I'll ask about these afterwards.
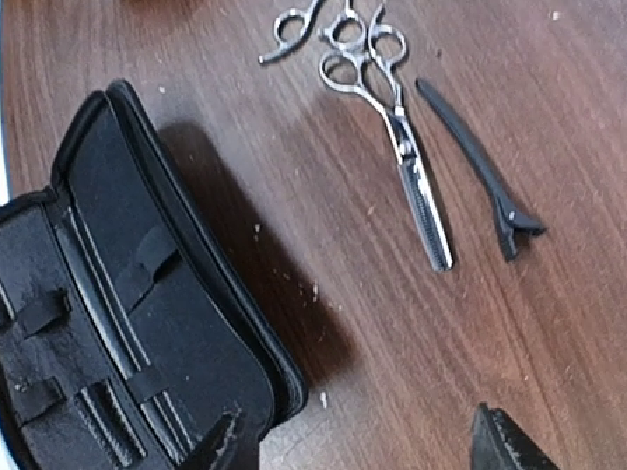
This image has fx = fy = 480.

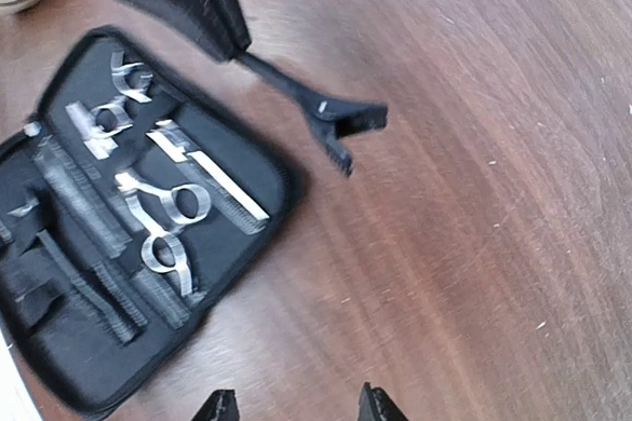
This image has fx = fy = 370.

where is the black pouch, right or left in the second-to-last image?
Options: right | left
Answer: left
